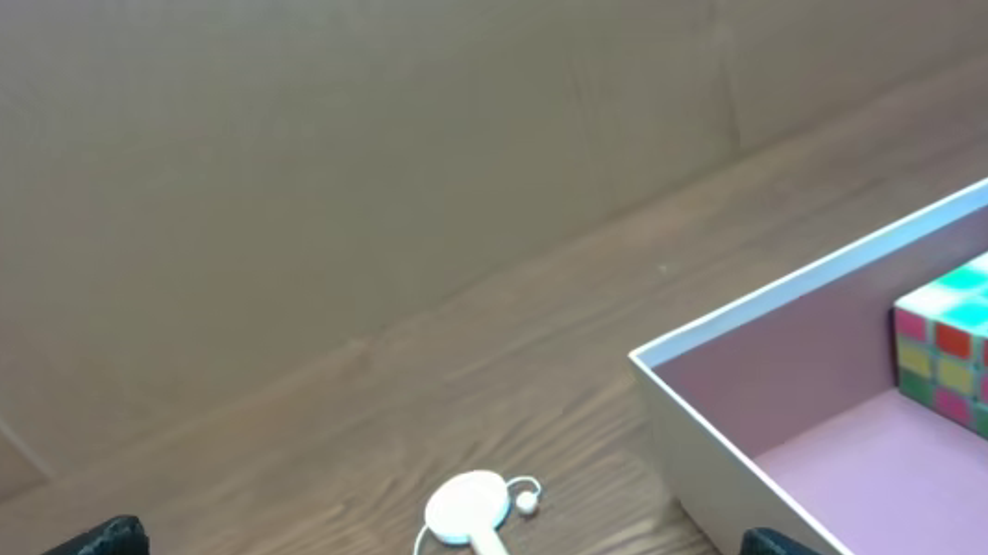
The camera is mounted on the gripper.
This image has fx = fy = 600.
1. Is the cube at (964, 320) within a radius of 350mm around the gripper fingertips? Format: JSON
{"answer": true}
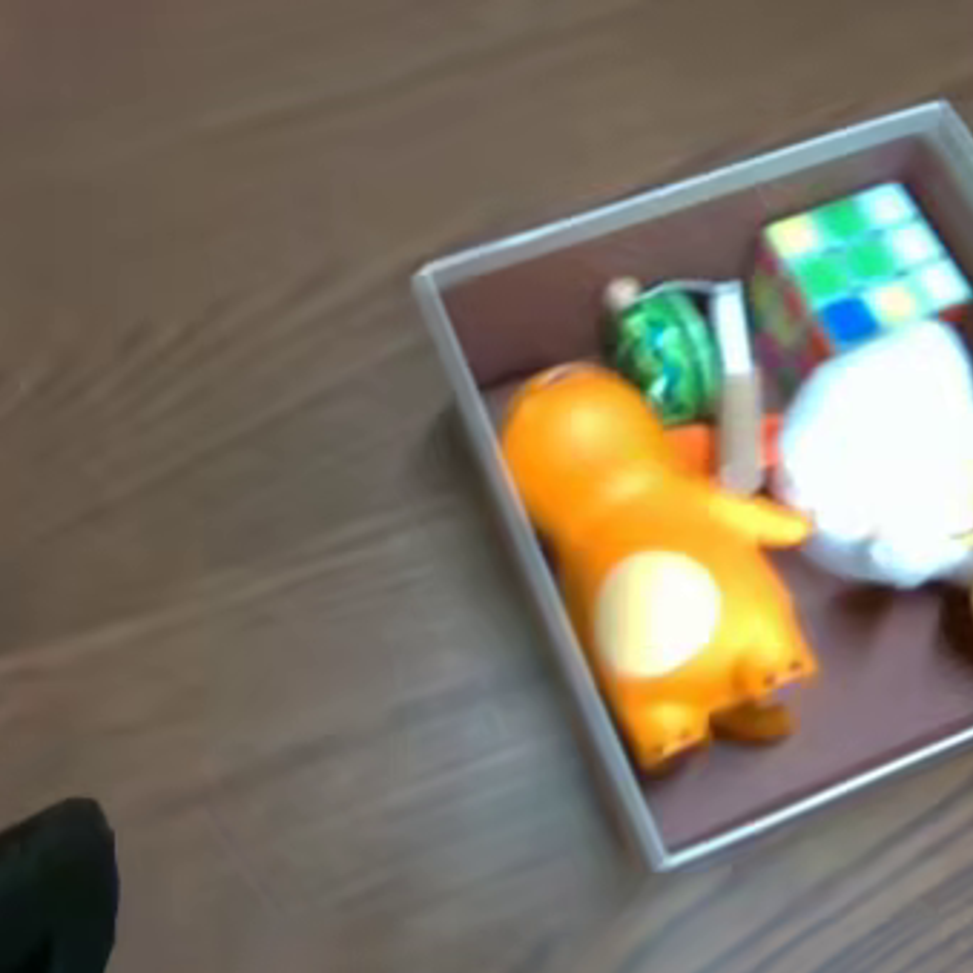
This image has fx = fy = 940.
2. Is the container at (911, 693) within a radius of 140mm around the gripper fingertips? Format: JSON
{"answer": false}
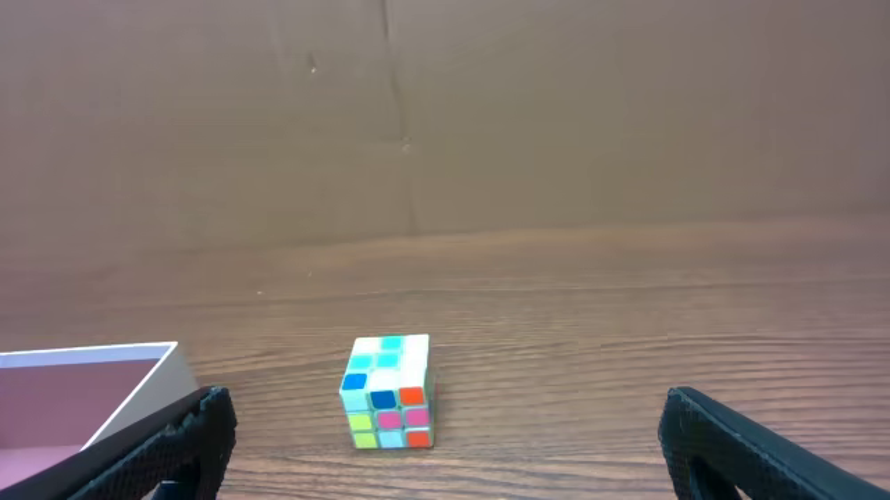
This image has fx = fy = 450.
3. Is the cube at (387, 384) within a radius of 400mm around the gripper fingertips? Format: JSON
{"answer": true}
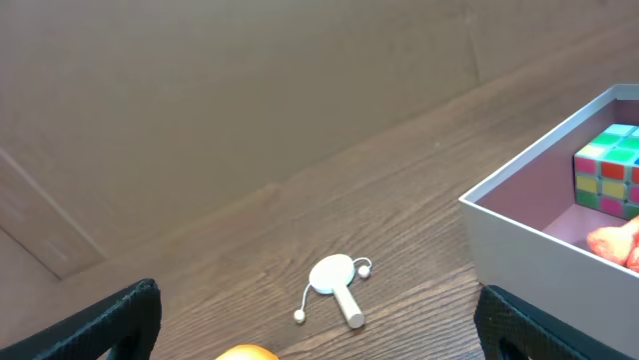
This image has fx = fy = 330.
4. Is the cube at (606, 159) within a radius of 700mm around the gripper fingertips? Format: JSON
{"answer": true}
